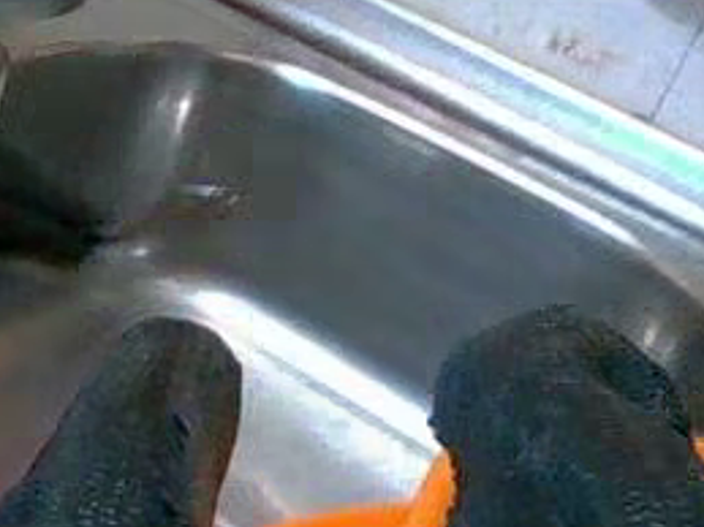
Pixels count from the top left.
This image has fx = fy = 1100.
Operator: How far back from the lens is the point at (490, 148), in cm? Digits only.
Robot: 55.6
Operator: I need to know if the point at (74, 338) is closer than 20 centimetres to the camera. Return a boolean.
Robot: False
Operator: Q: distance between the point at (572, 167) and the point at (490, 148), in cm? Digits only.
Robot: 4.5
